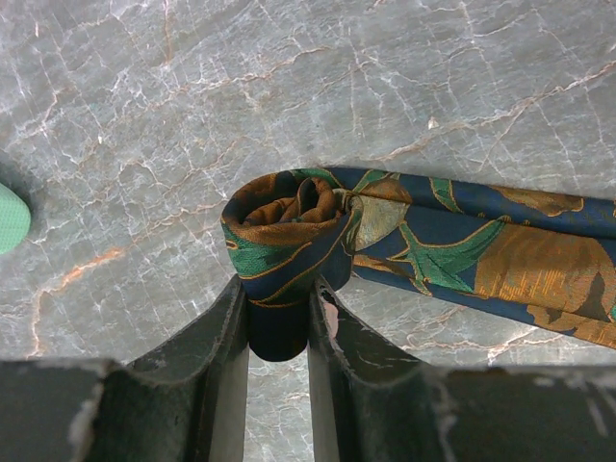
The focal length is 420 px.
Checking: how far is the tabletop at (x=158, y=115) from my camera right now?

0.213 meters

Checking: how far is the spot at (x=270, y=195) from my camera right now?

0.157 meters

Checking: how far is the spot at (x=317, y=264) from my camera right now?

0.125 meters

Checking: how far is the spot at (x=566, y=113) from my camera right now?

0.167 meters

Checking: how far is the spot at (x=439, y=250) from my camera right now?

0.178 meters

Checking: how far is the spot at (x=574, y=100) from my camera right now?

0.166 meters

